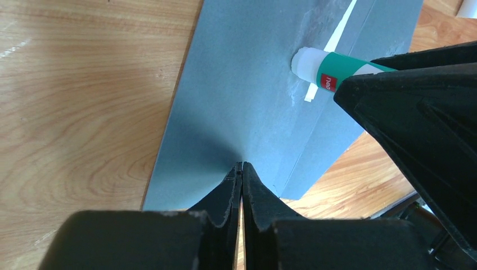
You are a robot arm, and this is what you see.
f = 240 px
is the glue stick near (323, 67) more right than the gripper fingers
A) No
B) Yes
B) Yes
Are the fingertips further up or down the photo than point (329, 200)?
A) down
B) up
B) up
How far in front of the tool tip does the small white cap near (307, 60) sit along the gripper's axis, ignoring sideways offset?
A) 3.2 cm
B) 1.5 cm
A) 3.2 cm
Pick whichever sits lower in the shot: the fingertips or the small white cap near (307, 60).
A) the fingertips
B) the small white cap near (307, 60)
A) the fingertips
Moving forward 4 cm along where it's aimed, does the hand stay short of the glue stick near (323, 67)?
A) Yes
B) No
B) No
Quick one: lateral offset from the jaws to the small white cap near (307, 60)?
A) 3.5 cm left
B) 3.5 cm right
B) 3.5 cm right
